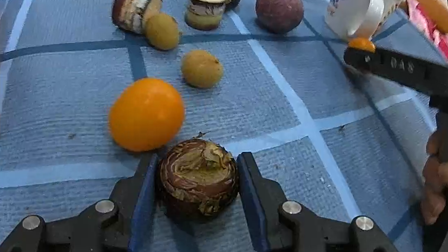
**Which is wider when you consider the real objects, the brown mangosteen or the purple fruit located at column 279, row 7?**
The purple fruit.

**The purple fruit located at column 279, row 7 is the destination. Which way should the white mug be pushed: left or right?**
Left.

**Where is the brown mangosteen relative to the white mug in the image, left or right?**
Left.

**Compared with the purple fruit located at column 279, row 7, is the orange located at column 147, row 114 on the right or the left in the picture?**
Left.

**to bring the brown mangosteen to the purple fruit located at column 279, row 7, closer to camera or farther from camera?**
Farther.

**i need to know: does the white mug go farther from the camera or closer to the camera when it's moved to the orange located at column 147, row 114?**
Closer.

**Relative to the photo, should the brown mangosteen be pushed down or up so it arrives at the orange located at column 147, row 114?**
Up.

